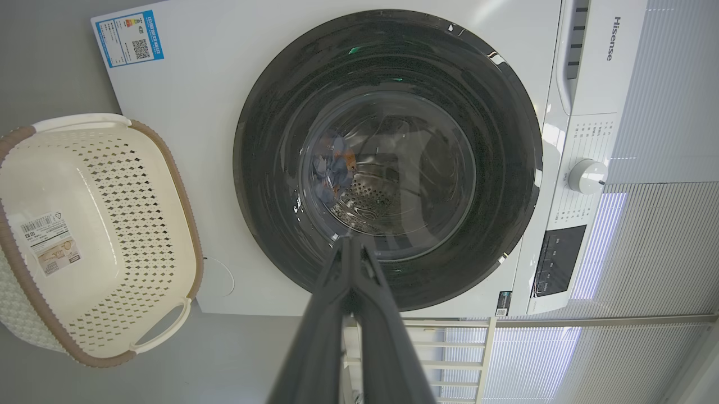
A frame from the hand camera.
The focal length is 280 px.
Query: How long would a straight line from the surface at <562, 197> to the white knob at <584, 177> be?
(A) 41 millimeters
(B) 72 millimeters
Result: A
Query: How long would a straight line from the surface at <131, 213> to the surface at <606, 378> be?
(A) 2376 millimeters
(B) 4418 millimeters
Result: A
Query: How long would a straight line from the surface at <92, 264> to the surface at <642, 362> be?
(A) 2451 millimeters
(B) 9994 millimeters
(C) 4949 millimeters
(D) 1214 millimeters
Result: A
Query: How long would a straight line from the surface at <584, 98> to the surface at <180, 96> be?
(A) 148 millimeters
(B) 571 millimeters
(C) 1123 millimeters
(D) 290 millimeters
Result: B
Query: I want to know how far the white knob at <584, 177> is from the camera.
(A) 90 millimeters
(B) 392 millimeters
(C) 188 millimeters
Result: B
